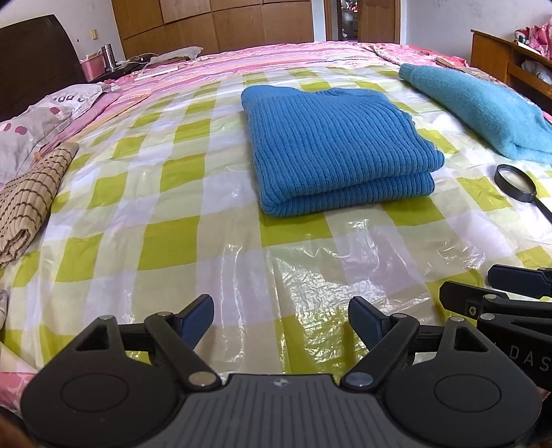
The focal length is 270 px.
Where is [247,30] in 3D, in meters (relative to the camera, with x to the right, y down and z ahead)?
(-0.254, -1.684, 1.855)

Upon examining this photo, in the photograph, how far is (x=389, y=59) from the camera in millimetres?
707

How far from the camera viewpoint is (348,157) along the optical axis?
214mm

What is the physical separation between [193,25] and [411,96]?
2195 mm

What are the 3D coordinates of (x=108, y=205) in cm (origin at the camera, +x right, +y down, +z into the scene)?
(-20.3, -2.5, 27.8)

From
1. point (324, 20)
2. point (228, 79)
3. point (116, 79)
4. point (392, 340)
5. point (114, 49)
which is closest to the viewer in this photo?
point (392, 340)

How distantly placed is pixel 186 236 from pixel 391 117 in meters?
0.235

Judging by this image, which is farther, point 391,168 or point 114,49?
point 114,49

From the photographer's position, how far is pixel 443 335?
0.072 metres

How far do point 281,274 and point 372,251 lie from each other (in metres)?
0.071

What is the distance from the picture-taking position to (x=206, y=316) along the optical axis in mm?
129

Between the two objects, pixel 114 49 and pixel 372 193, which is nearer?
pixel 372 193

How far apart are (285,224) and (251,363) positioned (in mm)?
116

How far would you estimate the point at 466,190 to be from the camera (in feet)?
0.771

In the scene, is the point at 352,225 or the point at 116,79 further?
the point at 116,79

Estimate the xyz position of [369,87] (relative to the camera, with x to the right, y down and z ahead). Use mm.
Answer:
(185, -278, 464)

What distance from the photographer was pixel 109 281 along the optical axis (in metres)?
0.200

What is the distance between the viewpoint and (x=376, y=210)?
0.224 meters

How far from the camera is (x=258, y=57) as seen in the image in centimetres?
84.1

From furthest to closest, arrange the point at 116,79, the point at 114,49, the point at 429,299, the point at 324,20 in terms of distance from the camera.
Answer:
the point at 324,20, the point at 114,49, the point at 116,79, the point at 429,299

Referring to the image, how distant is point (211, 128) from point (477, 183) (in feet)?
1.202

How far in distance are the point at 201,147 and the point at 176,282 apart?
205 millimetres

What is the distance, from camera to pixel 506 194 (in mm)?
227
